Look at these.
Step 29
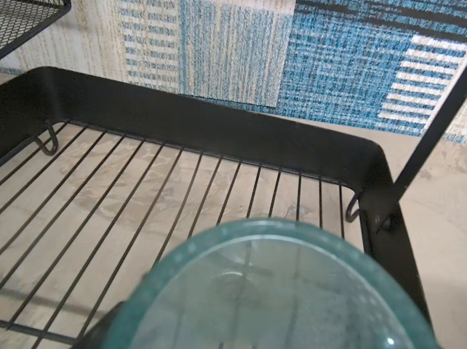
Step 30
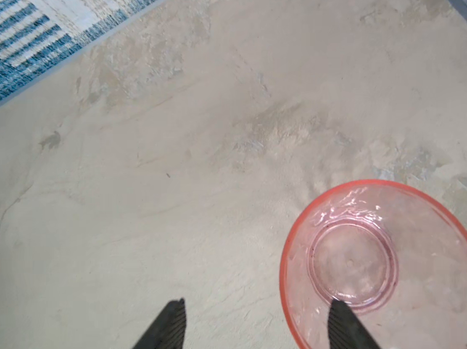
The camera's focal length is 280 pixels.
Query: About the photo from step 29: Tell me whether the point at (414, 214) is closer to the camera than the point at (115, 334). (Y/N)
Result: N
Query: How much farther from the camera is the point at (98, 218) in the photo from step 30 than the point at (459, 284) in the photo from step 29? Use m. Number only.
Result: 0.053
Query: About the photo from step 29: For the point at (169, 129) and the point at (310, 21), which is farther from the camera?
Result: point at (310, 21)
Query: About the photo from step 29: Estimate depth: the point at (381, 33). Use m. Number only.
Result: 0.307
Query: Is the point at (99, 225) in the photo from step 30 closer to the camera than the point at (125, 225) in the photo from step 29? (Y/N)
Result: N
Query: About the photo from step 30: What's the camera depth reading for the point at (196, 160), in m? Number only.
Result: 0.249
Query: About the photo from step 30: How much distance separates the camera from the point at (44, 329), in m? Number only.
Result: 0.257
